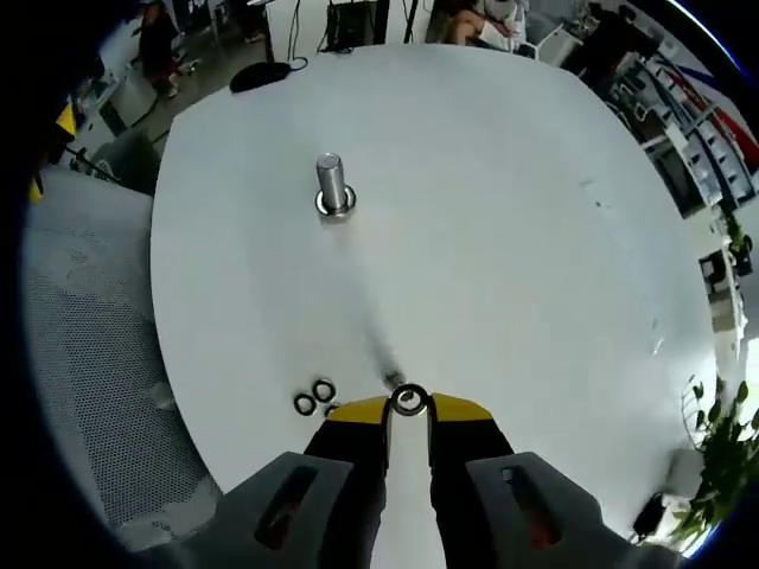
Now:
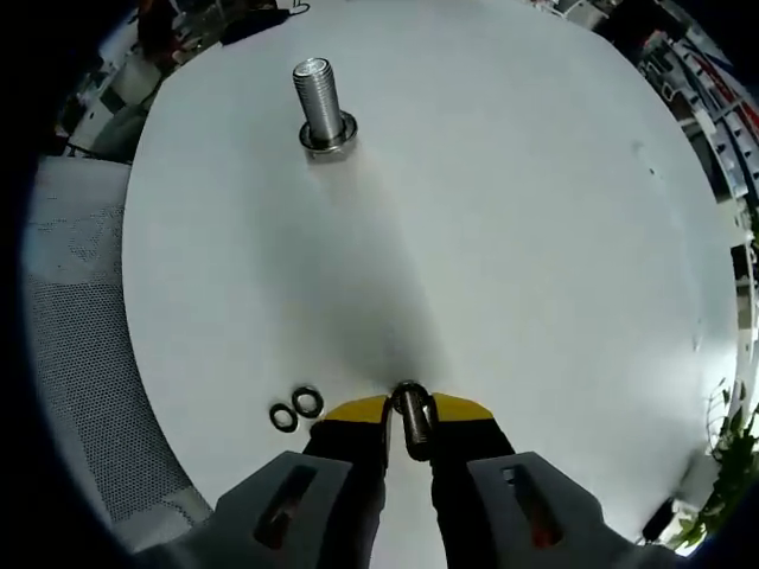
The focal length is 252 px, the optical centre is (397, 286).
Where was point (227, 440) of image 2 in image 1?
[254, 428]
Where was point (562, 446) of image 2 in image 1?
[520, 428]
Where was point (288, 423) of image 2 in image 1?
[308, 408]
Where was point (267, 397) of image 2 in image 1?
[290, 389]
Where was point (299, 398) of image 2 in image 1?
[318, 388]
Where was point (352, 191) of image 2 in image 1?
[353, 244]
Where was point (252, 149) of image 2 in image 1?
[275, 206]
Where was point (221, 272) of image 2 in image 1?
[256, 298]
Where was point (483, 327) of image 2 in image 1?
[444, 335]
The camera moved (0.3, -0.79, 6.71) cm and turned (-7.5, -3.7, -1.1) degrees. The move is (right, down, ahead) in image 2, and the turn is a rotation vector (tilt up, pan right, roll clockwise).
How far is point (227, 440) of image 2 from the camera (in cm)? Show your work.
In image 1: (254, 428)
Lens distortion: too large to triangulate
Depth ≈ 11.4 cm
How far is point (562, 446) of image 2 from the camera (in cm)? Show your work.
In image 1: (520, 428)
Lens distortion: too large to triangulate
Depth ≈ 12.6 cm
